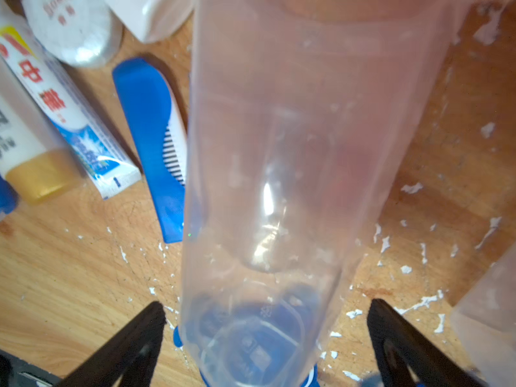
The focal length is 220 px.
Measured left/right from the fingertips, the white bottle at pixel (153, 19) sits 5.4 centimeters to the left.
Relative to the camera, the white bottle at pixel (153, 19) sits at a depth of 10.1 centimeters.
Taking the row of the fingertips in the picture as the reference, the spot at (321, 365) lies below it.
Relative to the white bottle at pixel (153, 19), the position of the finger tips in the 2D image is lower.
